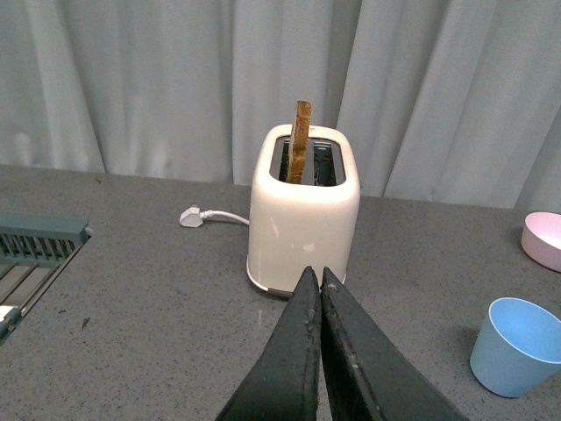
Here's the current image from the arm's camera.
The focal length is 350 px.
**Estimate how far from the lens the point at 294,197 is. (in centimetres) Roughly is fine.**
38

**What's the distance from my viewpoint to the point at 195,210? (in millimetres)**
579

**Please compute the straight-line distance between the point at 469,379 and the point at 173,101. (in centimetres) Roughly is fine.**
61

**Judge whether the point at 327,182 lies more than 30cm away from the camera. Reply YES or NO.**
YES.

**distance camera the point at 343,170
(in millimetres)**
428

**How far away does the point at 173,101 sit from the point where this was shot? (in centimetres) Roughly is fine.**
63

